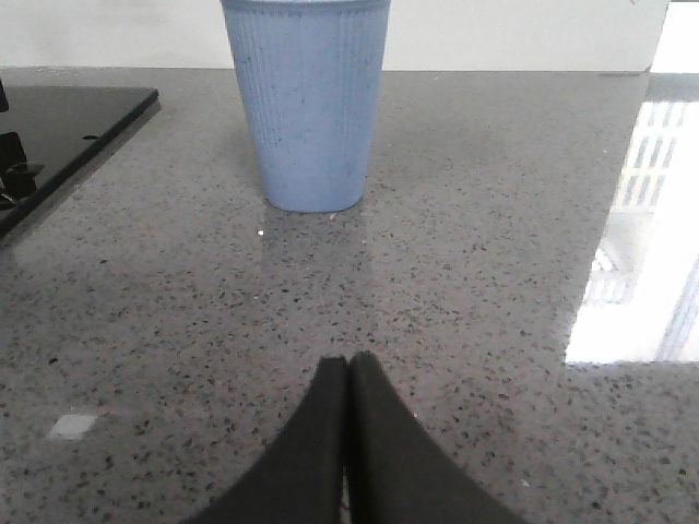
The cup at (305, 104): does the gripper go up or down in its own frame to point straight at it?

It's up.

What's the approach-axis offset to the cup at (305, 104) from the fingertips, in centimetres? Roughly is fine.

Around 16 cm forward.

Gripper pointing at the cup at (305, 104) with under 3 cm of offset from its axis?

no

